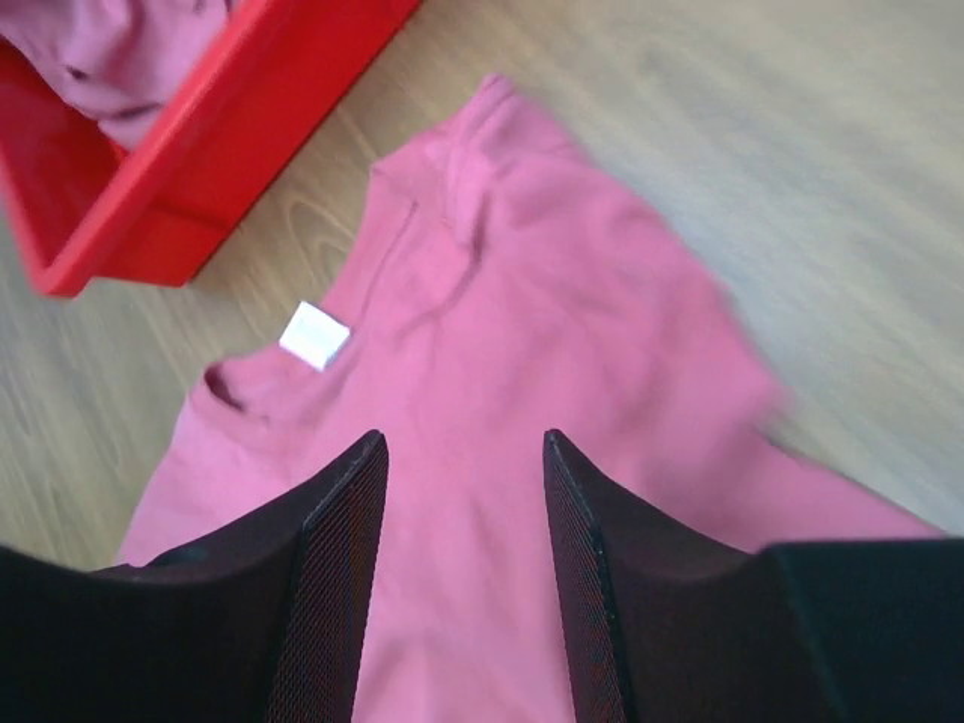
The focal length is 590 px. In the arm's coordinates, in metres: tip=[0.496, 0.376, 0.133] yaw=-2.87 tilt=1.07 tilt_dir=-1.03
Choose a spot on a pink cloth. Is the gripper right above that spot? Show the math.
Pink cloth: pixel (517, 300)
Where the gripper would land: (581, 443)
Offset right in the picture ≈ -0.025 m
Offset up in the picture ≈ 0.061 m
Picture right, in the arm's axes = (cos(yaw), sin(yaw)) = (cos(-2.87), sin(-2.87)) = (-0.963, -0.268)
Picture up, in the arm's axes = (-sin(yaw), cos(yaw)) = (0.268, -0.963)
Move = offset right × picture right + offset up × picture up = -0.025 × (-0.963, -0.268) + 0.061 × (0.268, -0.963) = (0.040, -0.052) m
Goal = tip + move = (0.496, 0.376) + (0.040, -0.052) = (0.536, 0.324) m
Distance to move = √(0.040² + (-0.052)²) = 0.066 m
Lined up (within 0.02 m)? 0.066 ≥ 0.02, so no
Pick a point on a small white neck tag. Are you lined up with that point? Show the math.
Small white neck tag: pixel (312, 338)
Where the gripper would land: (581, 443)
Offset right in the picture ≈ -0.139 m
Offset up in the picture ≈ 0.054 m
Picture right, in the arm's axes = (cos(yaw), sin(yaw)) = (cos(-2.87), sin(-2.87)) = (-0.963, -0.268)
Picture up, in the arm's axes = (-sin(yaw), cos(yaw)) = (0.268, -0.963)
Move = offset right × picture right + offset up × picture up = -0.139 × (-0.963, -0.268) + 0.054 × (0.268, -0.963) = (0.148, -0.015) m
Goal = tip + move = (0.496, 0.376) + (0.148, -0.015) = (0.644, 0.361) m
Distance to move = √(0.148² + (-0.015)²) = 0.149 m
Lined up (within 0.02 m)? 0.149 ≥ 0.02, so no
